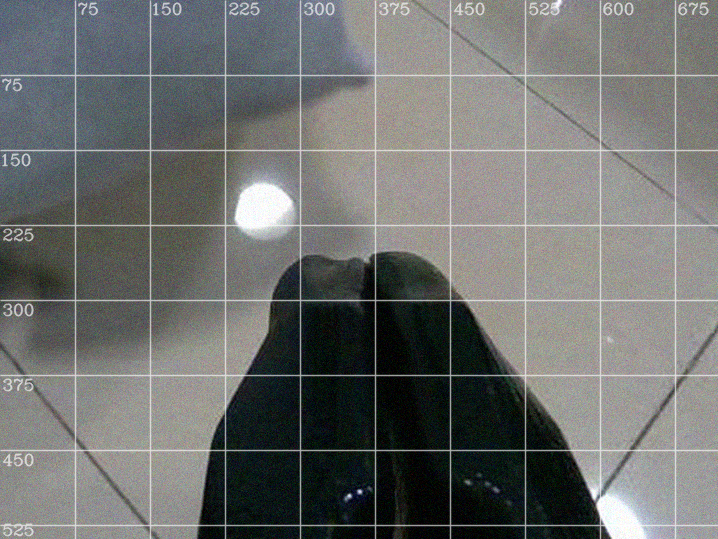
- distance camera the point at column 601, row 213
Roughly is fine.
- 28 inches.
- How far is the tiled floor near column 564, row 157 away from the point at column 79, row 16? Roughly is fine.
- 23 inches.
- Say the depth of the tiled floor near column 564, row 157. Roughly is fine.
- 29 inches.
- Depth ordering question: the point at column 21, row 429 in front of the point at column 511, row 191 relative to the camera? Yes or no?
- Yes.
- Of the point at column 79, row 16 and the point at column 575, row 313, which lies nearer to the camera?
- The point at column 79, row 16.
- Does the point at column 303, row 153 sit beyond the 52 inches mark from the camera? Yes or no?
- No.
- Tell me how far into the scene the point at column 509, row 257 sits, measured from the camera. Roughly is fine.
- 26 inches.
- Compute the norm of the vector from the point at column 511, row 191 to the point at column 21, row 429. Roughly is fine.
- 19 inches.
